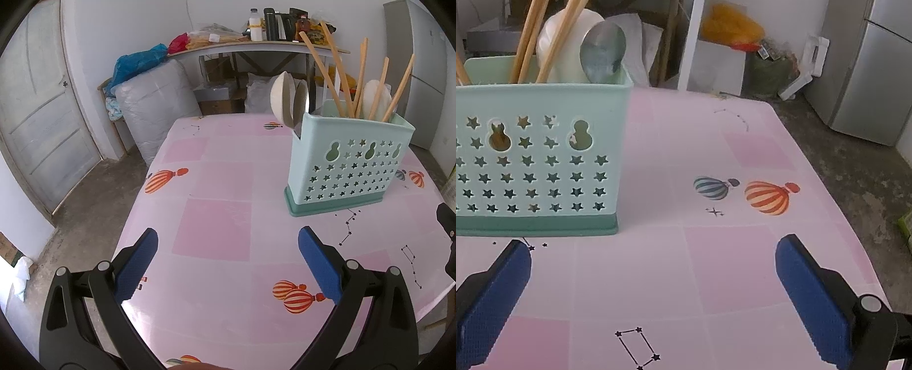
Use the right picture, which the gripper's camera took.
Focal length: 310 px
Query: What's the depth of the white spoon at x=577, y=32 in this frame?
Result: 7.7in
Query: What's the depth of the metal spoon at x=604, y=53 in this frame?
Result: 7.5in
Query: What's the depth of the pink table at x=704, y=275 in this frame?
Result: 10.3in
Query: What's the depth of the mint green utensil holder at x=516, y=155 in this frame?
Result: 7.7in
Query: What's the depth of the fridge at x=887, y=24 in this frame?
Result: 50.6in
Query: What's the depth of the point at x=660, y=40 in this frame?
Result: 57.0in
